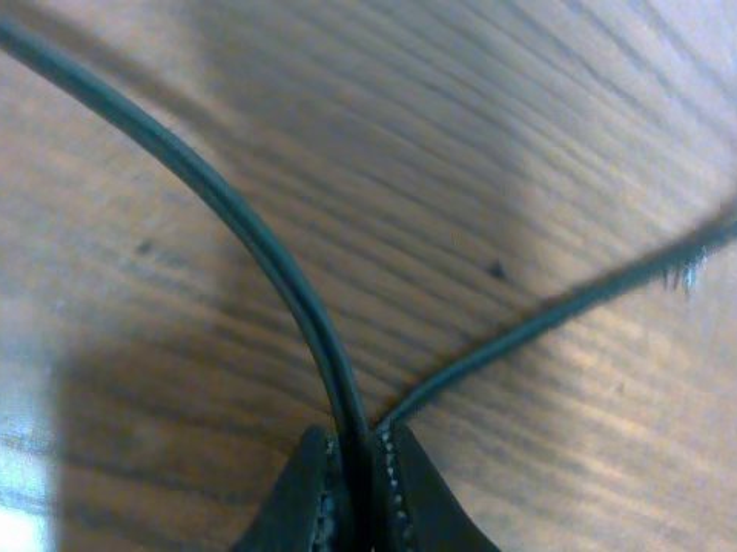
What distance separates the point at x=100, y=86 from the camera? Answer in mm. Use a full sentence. The range from the camera to the point at x=100, y=86 is 92 millimeters.
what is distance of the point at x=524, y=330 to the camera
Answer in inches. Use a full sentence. From where the picture was taken, the point at x=524, y=330 is about 4.8 inches away.
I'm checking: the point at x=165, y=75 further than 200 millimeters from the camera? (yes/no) No
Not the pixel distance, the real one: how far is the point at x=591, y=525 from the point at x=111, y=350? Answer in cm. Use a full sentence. The distance separating the point at x=591, y=525 and the point at x=111, y=350 is roughly 12.0 centimeters.
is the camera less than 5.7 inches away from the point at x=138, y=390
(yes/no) Yes
